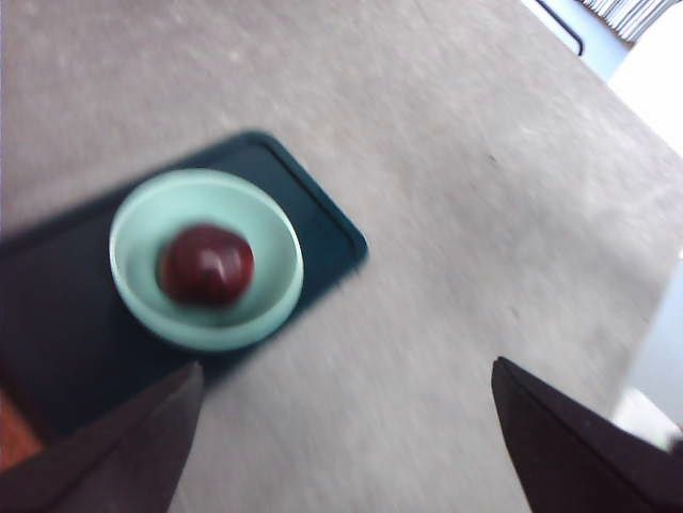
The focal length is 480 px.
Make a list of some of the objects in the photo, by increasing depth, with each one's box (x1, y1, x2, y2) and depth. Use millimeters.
1. orange brown object: [0, 390, 44, 470], 227 mm
2. dark green tray: [0, 133, 367, 440], 311 mm
3. dark red apple: [158, 223, 254, 307], 320 mm
4. light green bowl: [109, 169, 303, 352], 340 mm

